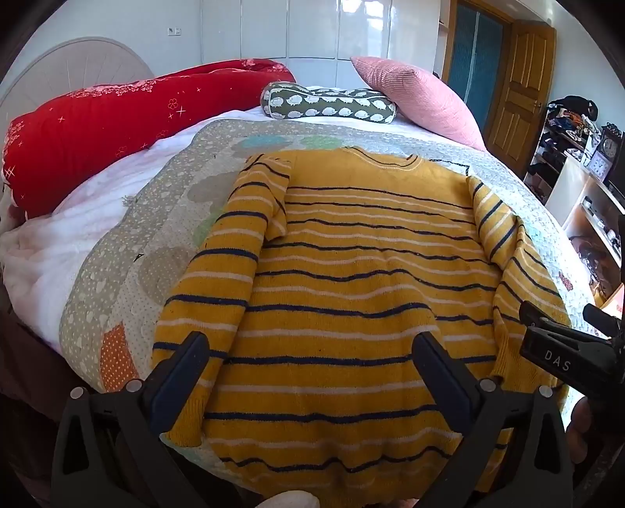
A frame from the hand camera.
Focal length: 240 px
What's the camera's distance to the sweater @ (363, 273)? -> 8.3 in
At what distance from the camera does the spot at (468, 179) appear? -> 12.4 in
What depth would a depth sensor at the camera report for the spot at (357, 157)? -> 14.6 in
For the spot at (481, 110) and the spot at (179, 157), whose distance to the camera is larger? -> the spot at (481, 110)
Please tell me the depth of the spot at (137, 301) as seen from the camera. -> 7.2 in
